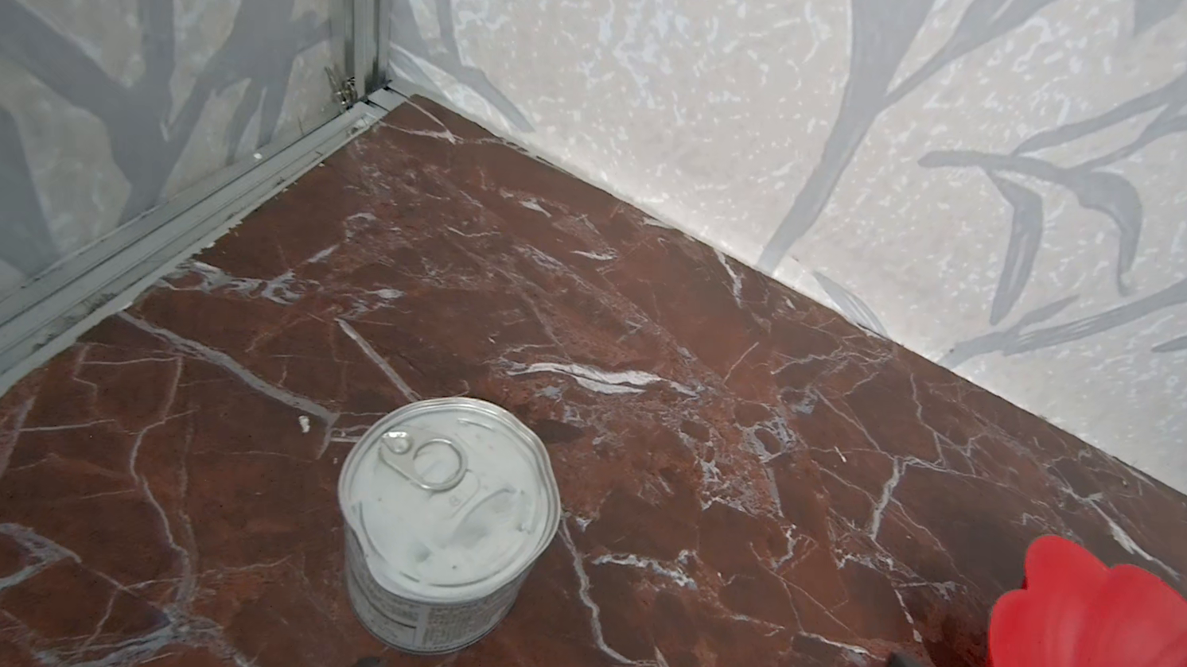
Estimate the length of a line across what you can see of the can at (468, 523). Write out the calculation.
True size ≈ 7.1 cm
Endpoints: (345, 534), (560, 515)
Apparent size = √((560 − 345)² + (534 − 515)²) = 216 px
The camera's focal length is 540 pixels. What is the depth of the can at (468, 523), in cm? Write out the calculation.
Depth = focal length × true size / apparent size = 540 × 7.1 / 216 = 17.8 cm
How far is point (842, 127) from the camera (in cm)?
42.3
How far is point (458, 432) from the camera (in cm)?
20.9
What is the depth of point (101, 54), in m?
0.280
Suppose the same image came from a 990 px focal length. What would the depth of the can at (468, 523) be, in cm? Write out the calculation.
Depth = focal length × true size / apparent size = 990 × 7.1 / 216 = 32.5 cm
